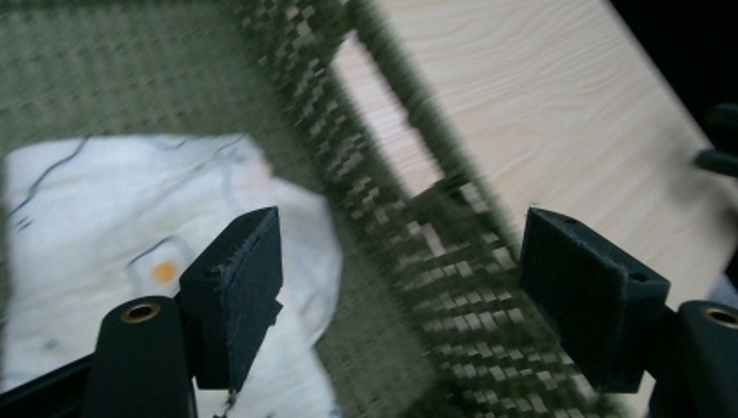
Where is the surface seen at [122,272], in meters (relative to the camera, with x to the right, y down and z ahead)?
(-0.112, 0.029, 0.170)

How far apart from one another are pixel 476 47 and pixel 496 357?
1.018ft

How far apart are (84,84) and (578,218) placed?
39.4cm

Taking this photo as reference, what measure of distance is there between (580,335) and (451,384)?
0.176 meters

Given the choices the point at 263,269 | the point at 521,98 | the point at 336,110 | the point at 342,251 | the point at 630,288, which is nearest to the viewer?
the point at 630,288

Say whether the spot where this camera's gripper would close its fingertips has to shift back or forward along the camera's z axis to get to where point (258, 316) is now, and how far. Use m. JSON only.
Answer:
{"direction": "back", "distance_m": 0.029}

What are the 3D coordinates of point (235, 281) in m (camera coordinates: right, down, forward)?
(-0.026, 0.014, 0.072)

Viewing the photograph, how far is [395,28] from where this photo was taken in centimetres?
34.4

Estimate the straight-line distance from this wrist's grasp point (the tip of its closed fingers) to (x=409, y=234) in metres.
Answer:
0.089

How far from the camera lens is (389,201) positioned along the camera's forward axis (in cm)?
20.4

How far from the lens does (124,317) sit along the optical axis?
2.51 inches

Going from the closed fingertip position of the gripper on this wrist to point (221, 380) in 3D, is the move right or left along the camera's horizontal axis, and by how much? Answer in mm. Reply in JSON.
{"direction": "left", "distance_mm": 37}

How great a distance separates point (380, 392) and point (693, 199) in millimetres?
480

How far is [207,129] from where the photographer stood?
22.8 centimetres

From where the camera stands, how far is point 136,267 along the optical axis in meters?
0.172

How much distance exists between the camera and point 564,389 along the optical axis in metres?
0.168

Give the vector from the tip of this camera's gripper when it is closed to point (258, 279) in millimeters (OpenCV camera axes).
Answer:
(-34, 8, -29)

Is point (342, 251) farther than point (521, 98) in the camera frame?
No

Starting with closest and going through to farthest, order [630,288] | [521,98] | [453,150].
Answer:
[630,288] < [453,150] < [521,98]

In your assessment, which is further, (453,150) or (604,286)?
(453,150)

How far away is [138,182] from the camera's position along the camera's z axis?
0.621 feet

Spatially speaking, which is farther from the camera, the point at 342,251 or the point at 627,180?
the point at 627,180

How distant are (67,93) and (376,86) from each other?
205 millimetres

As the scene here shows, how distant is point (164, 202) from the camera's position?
18.5 cm

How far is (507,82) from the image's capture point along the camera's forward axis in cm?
38.4

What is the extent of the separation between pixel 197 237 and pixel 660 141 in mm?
555

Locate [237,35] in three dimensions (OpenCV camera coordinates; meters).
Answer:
(-0.090, -0.119, 0.257)
